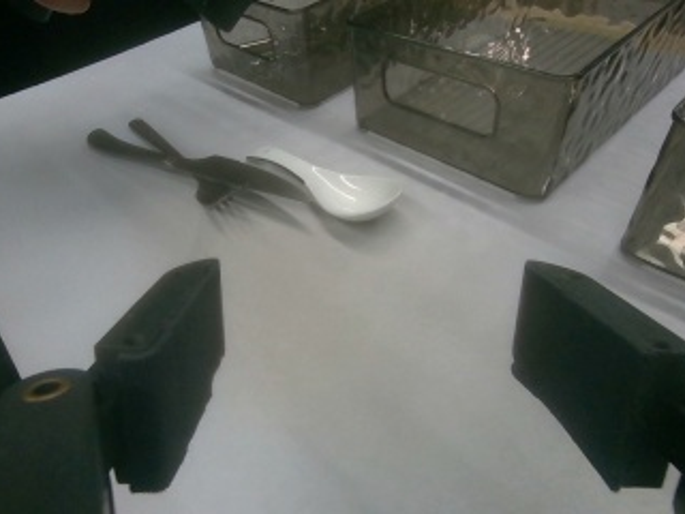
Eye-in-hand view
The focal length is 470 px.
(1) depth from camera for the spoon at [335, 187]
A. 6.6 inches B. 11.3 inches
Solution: B
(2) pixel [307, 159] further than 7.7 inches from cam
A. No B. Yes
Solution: B
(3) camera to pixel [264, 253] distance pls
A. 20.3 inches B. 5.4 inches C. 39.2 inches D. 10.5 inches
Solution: D
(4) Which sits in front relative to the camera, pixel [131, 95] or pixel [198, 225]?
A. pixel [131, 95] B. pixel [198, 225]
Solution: B
